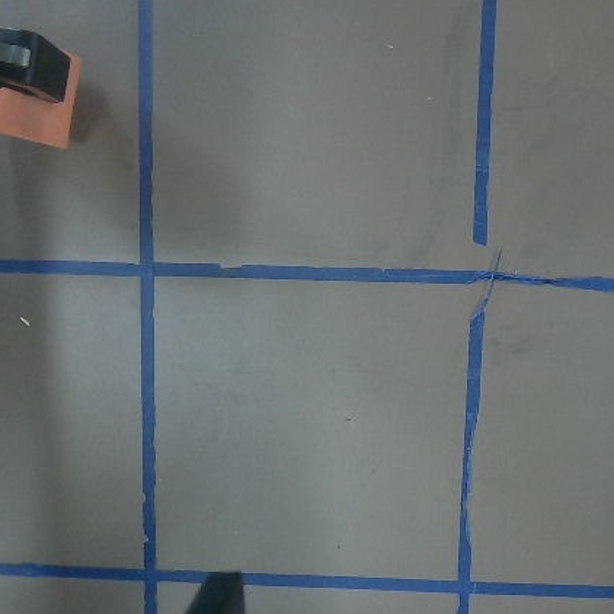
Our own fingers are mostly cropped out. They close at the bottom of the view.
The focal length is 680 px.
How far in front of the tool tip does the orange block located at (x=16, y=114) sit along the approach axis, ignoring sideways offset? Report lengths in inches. Around 11.1 inches to go.
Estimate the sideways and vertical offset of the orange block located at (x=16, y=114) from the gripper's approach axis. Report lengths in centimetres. It's 25.4 centimetres left and 17.3 centimetres up in the gripper's frame.
